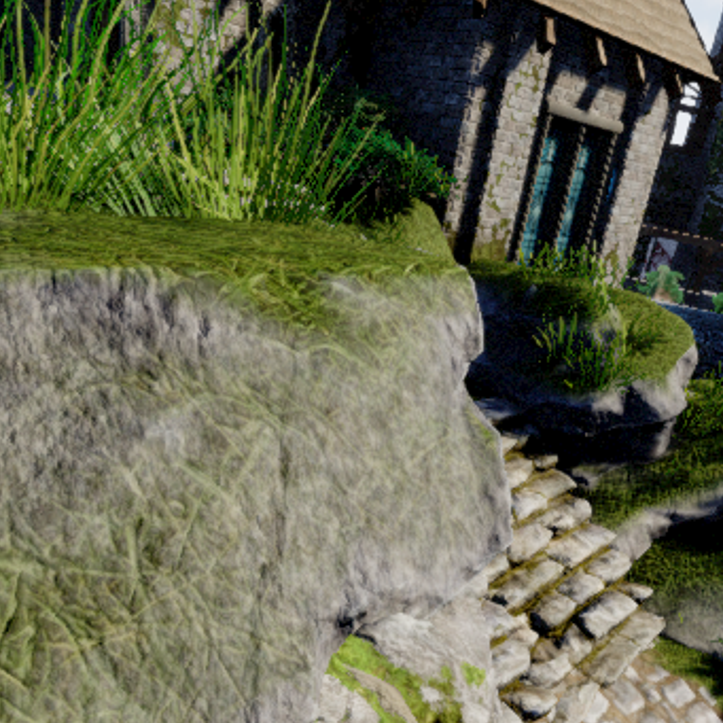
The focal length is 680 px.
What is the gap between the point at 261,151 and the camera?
109 inches

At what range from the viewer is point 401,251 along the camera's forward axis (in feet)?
7.77

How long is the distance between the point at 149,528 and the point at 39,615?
0.23 metres

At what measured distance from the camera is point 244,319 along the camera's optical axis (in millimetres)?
1648

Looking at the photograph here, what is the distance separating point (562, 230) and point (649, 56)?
11.7 ft

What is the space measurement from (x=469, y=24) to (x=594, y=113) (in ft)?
11.3

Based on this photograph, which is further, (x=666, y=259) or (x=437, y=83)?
(x=666, y=259)

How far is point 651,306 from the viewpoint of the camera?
9.49m

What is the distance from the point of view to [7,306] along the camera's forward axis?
1389 mm

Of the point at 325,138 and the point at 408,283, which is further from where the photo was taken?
the point at 325,138

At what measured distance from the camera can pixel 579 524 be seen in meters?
7.67

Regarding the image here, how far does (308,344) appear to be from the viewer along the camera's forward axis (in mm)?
1705

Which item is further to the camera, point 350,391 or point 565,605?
point 565,605

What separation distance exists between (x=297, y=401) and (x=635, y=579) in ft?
23.4

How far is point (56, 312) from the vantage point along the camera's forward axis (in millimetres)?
1433

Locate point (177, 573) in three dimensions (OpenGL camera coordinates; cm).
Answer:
(-34, -41, -133)

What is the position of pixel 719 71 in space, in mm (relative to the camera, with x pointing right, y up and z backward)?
(20305, 16338, -37156)

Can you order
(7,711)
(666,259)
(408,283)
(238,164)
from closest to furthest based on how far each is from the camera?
1. (7,711)
2. (408,283)
3. (238,164)
4. (666,259)

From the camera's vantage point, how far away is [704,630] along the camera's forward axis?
691 centimetres

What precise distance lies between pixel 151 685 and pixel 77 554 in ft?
0.88

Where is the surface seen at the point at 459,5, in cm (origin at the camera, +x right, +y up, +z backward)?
(168, 582, -1150)

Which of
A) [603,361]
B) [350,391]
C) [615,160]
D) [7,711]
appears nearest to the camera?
[7,711]

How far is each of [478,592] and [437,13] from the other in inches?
394
